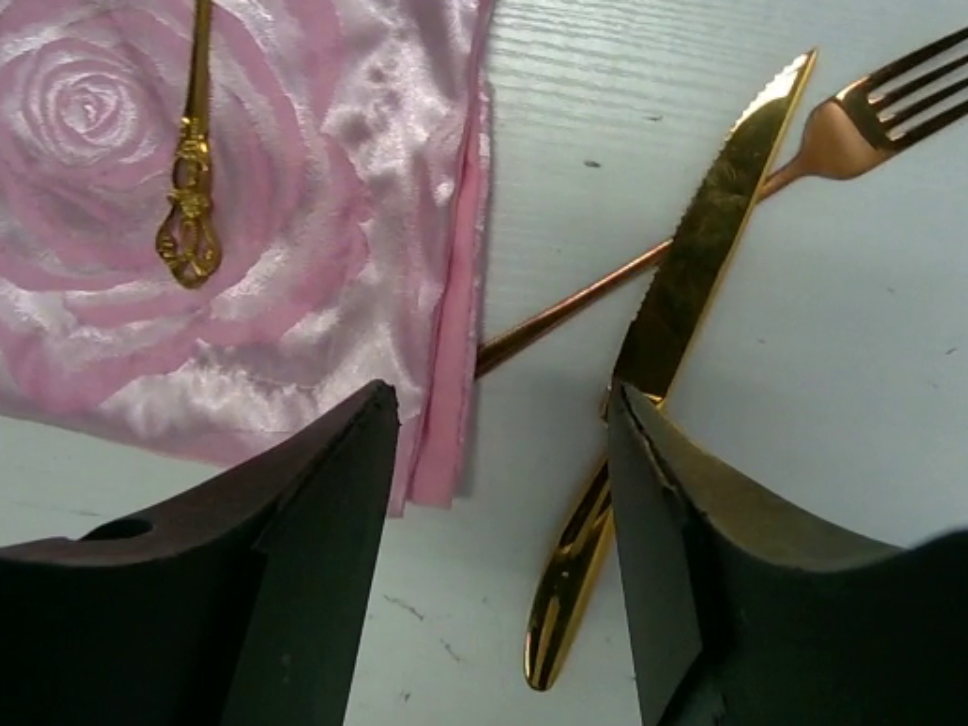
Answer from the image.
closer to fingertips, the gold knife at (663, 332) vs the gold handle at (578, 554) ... The gold knife.
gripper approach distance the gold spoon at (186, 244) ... 7.5 cm.
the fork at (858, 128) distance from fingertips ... 13.1 cm.
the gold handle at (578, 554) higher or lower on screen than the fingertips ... Lower.
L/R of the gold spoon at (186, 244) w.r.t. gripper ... Left.
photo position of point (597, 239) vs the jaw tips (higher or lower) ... Higher.
